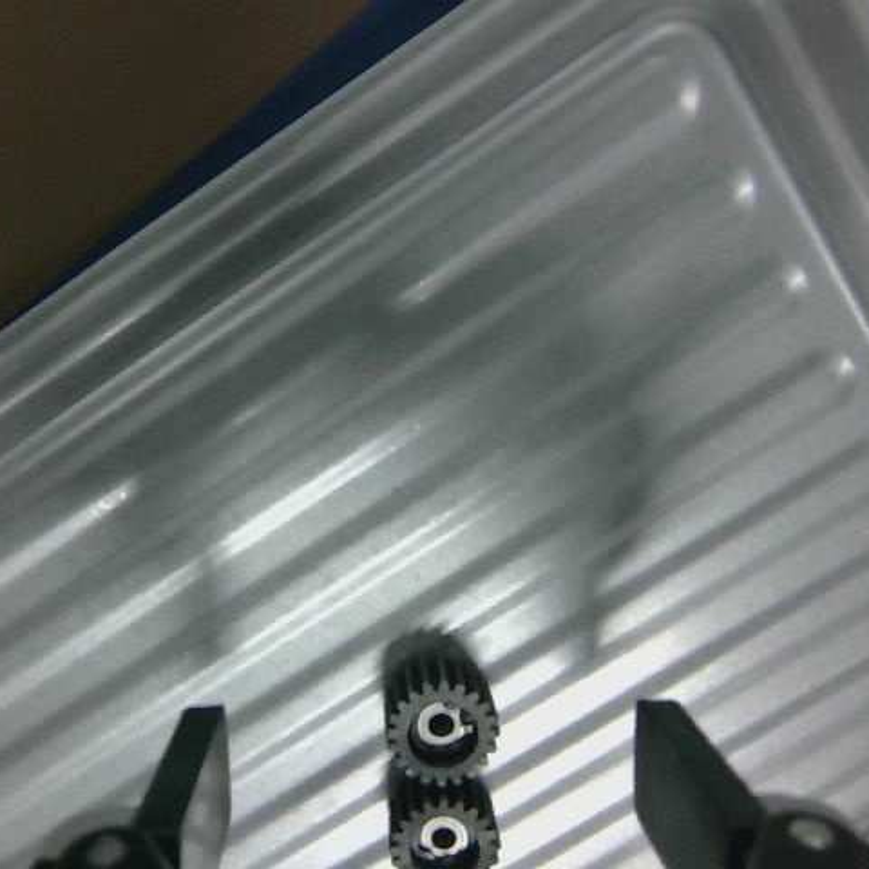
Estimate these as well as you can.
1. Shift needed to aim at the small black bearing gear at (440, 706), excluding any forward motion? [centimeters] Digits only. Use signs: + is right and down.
[0.3, -0.5]
